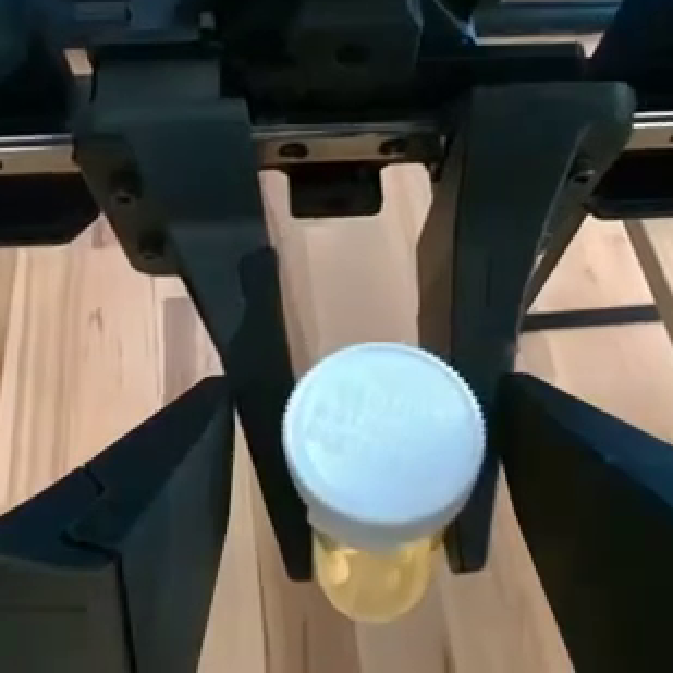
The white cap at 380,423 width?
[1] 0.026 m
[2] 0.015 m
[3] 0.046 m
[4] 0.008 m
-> 1
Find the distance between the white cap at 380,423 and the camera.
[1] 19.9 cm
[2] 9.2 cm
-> 2
